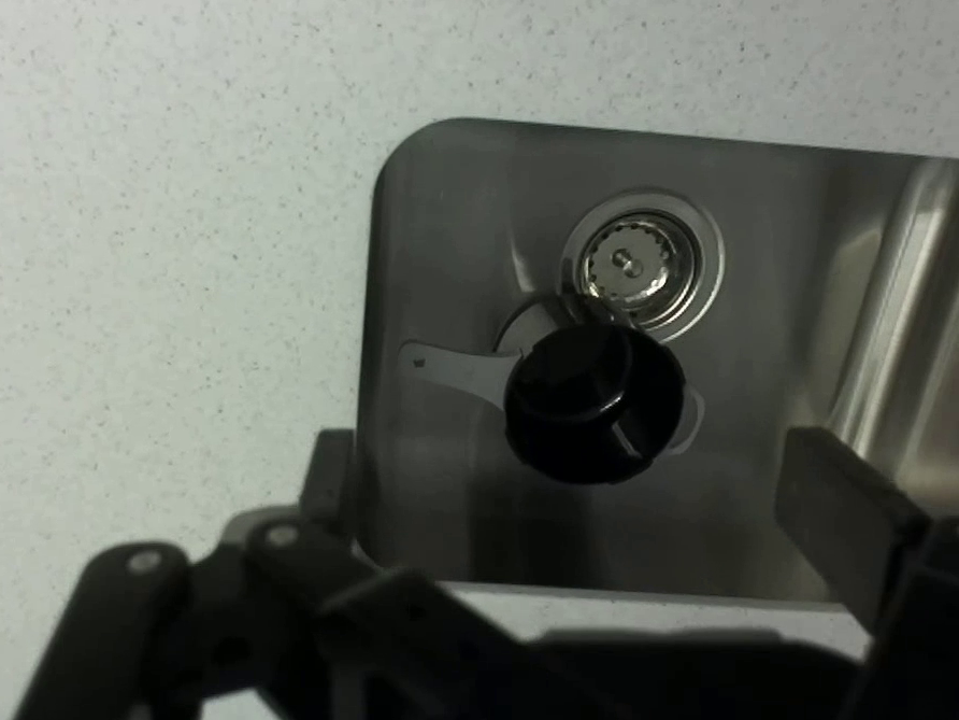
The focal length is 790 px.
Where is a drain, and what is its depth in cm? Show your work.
Location: (645, 245)
Edge pixels: (580, 221), (714, 293)
Span in the image = √((714 − 580)² + (293 − 221)²) = 152 px
True span ≈ 11.1 cm
Depth = focal length × true span / span in the image = 790 × 11.1 / 152 = 57.7 cm
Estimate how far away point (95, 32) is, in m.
0.349
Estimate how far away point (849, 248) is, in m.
0.540
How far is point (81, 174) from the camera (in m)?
0.370
